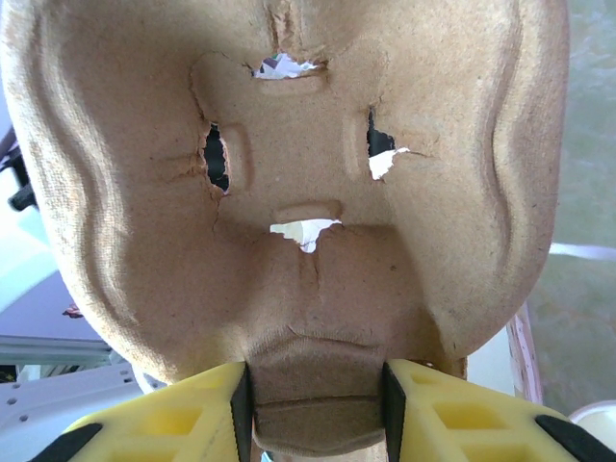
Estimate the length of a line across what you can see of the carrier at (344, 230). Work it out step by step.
Physical size: about 10.5 cm
Edges: (46, 230), (551, 230)
Size in the image = 551 - 46 = 505 px
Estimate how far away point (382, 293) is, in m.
0.096
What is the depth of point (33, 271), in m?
0.236
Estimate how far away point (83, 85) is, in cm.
7.0
